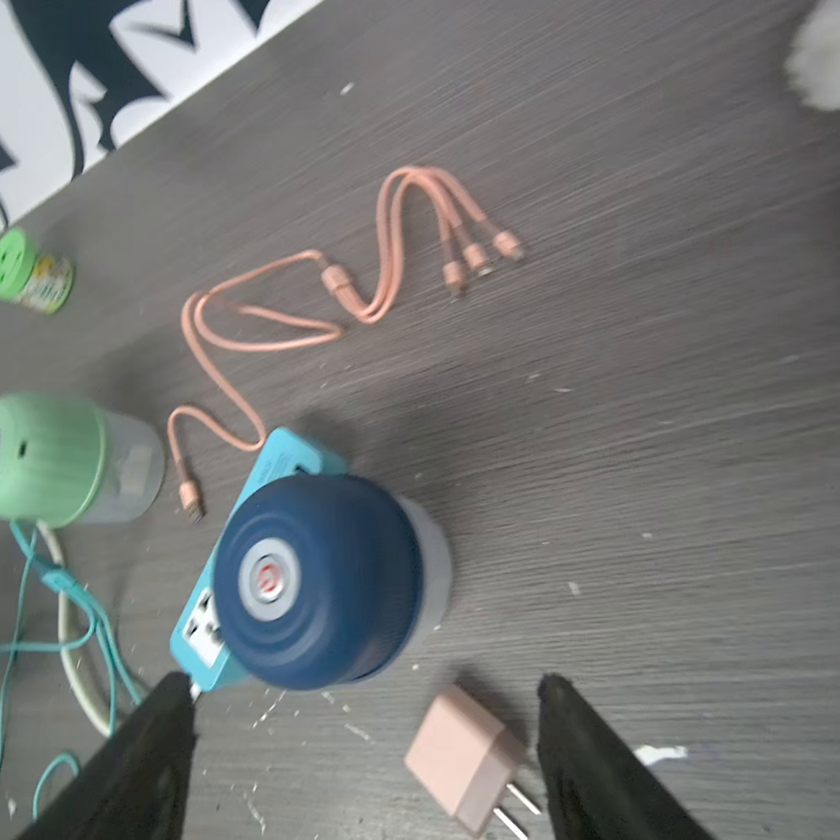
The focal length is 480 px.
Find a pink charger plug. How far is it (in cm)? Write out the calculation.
Position in the image: (466, 764)
Edges: (441, 808), (514, 735)
Apparent size = sqrt((514 - 441)^2 + (808 - 735)^2) = 103 px
Physical size ≈ 4.7 cm
Depth = focal length * physical size / apparent size = 480 * 4.7 / 103 = 21.9 cm
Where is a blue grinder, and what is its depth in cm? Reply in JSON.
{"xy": [317, 581], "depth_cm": 18.2}
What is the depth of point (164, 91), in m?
0.520
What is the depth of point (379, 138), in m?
0.370
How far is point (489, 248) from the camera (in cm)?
30.7
